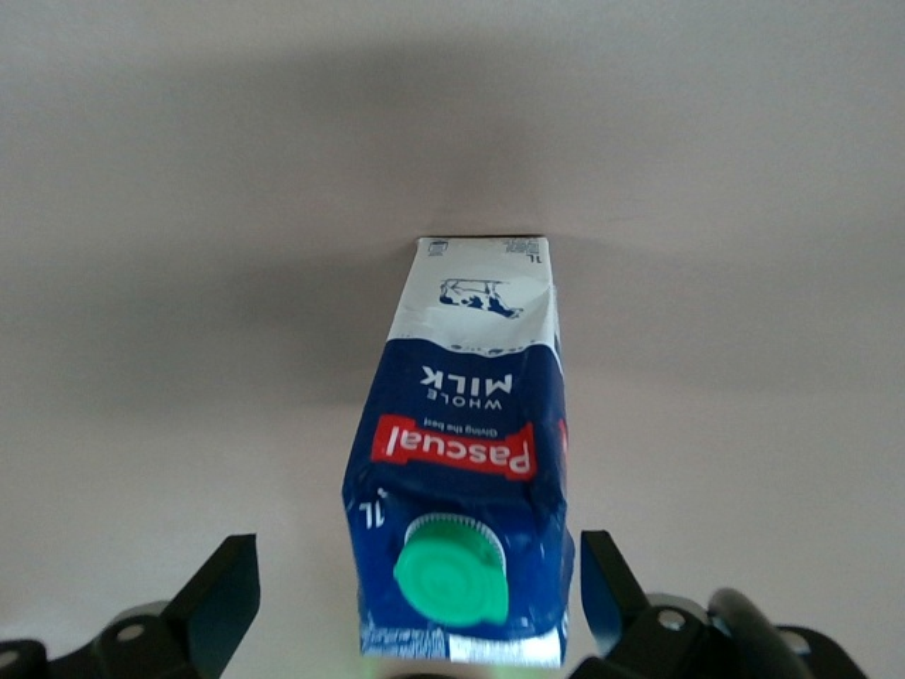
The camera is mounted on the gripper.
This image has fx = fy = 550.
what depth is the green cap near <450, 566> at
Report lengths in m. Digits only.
0.158

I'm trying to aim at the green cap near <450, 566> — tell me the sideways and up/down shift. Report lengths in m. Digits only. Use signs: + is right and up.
(+0.009, -0.005)

